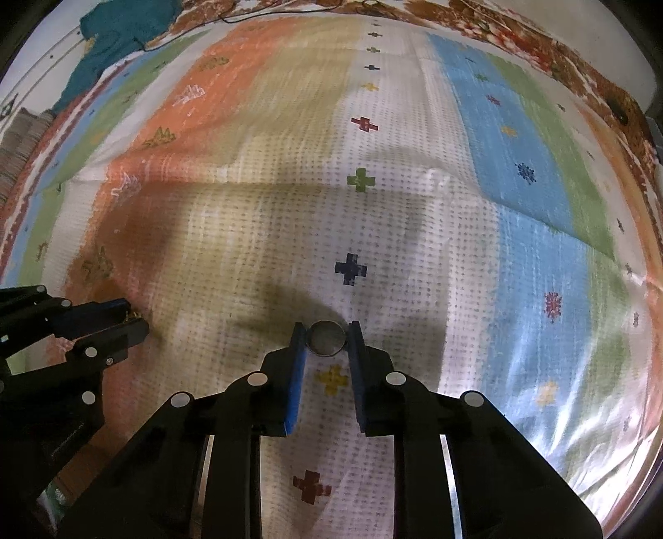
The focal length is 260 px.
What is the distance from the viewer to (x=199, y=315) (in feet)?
0.411

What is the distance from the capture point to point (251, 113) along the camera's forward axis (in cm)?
17.4

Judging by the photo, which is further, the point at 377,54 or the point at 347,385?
the point at 377,54

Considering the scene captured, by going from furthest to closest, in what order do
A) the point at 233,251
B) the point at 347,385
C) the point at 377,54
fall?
1. the point at 377,54
2. the point at 233,251
3. the point at 347,385

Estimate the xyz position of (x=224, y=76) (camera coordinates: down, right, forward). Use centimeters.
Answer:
(-21.4, -11.7, 20.1)

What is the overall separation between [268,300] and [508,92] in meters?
0.369

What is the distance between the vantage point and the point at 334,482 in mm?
93

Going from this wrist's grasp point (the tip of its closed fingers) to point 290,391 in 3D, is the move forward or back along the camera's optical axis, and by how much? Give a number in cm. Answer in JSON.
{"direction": "back", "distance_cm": 5.4}

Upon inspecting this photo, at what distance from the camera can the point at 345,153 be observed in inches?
6.00

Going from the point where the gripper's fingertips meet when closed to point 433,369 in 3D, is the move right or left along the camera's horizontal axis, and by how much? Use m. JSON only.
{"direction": "right", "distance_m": 0.050}

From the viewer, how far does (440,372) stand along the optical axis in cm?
11.1

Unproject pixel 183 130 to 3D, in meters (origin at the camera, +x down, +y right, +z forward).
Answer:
(-0.125, -0.132, 0.174)

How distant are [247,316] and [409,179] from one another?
12.1 centimetres

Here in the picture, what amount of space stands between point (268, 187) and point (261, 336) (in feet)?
0.291

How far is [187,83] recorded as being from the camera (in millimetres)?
202

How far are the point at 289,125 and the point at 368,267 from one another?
123mm

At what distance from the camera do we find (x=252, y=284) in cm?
13.0

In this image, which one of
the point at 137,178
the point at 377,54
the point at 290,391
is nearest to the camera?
the point at 290,391

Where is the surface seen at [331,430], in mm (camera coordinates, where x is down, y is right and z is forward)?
(76, 0, 105)

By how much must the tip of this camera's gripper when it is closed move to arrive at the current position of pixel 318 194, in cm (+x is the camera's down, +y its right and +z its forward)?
(-8.1, -0.8, 1.4)

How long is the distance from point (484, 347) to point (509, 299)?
0.107ft

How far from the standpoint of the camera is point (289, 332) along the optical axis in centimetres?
12.3

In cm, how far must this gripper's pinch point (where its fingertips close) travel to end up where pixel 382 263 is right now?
4.8

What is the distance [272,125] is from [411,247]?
0.135 metres

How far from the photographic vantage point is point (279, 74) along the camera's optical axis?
0.196 metres

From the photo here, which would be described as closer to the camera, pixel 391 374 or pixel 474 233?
pixel 391 374

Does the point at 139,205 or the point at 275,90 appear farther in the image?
the point at 275,90
